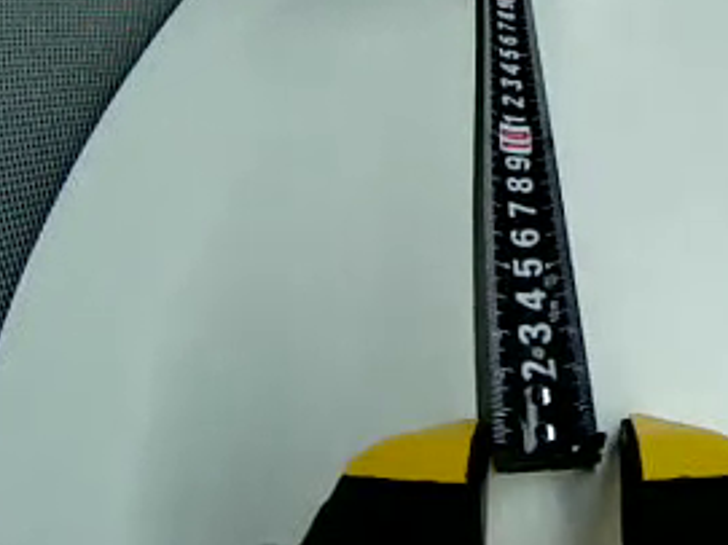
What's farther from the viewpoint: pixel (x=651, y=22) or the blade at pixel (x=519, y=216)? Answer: Pixel (x=651, y=22)
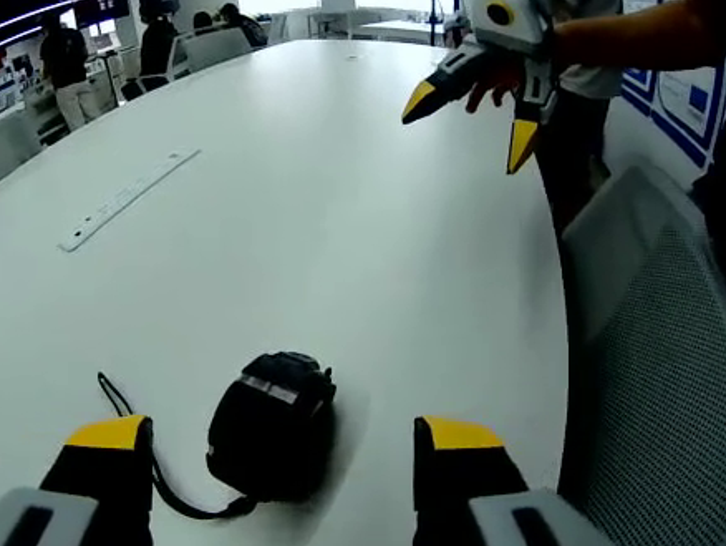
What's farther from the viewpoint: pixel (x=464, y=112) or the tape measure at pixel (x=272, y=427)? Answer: Pixel (x=464, y=112)
